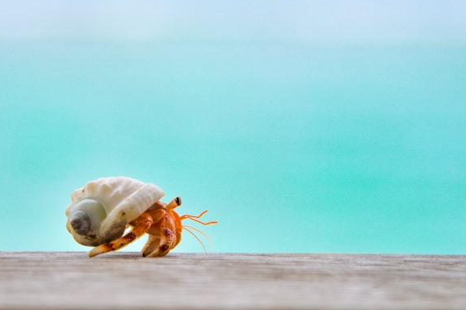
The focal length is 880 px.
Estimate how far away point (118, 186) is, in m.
0.207
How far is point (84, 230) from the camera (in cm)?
20.3
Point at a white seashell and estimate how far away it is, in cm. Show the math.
Position in the image: (107, 208)
Opposite edges: (66, 228), (157, 186)
Span in the image = √((157 − 66)² + (228 − 186)²) = 100 px
True span ≈ 2.3 cm
Depth = focal length × true span ÷ span in the image = 880 × 2.3 ÷ 100 = 20.2 cm
